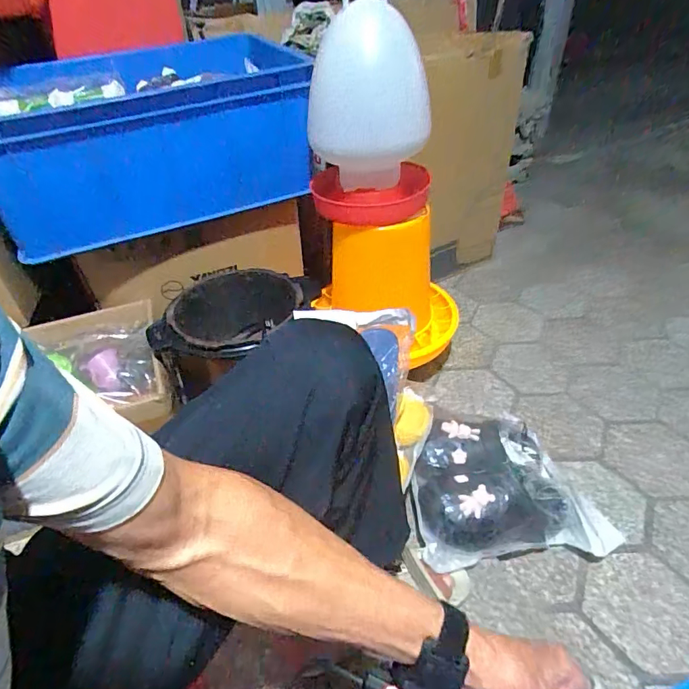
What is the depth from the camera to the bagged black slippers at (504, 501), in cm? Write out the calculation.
Edges: (416, 533), (622, 534)
Physical size across the view ≈ 33.7 cm
Size in the image = √((622 - 416)² + (534 - 533)²) = 206 px
Focal length ≈ 470 px
Depth = focal length · physical size / size in the image = 470 · 33.7 / 206 = 76.9 cm
